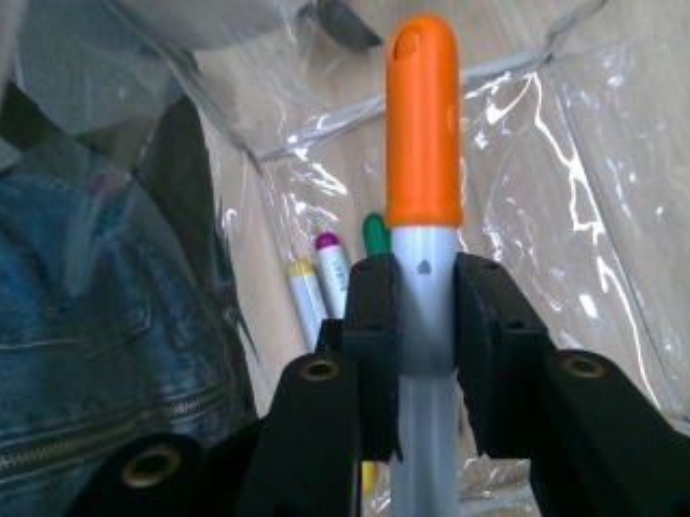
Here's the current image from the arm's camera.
depth to point (121, 164) (inches) ... 13.6
lens-to-orange-capped marker @ (421, 130) distance (inches) ... 4.0
viewer distance to point (384, 371) (inches) ... 2.9
the orange-capped marker @ (421, 130)–point (93, 382) distance (inches) ... 9.8
point (384, 371) to point (492, 246) dist (inches) ... 8.7
